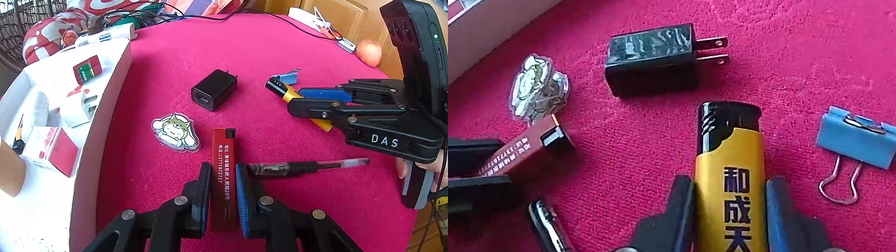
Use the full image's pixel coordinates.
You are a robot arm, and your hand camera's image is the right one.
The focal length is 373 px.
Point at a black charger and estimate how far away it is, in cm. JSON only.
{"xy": [651, 58], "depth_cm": 16.6}
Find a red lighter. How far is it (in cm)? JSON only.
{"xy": [534, 146], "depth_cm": 14.4}
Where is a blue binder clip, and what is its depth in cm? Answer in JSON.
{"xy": [856, 143], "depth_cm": 14.1}
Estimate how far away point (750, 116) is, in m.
0.136
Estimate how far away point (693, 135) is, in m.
0.161
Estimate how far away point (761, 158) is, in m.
0.129
